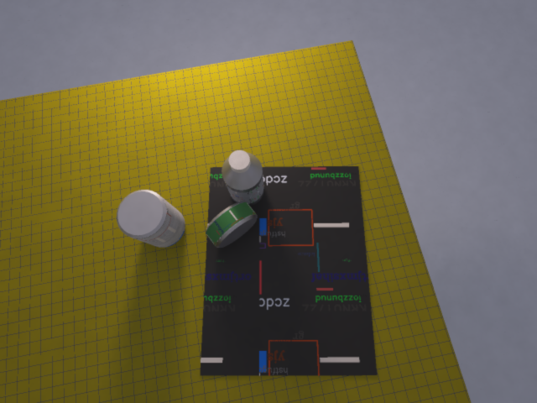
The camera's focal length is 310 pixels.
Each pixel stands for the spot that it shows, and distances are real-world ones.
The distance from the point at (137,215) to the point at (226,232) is 13.1 cm.
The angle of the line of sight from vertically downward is 16°.
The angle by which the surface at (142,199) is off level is 0°.
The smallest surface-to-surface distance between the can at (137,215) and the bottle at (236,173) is 9.3 cm.
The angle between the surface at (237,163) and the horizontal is 0°.
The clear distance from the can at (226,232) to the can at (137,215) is 4.9 cm.
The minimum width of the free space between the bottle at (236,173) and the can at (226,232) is 0.6 cm.
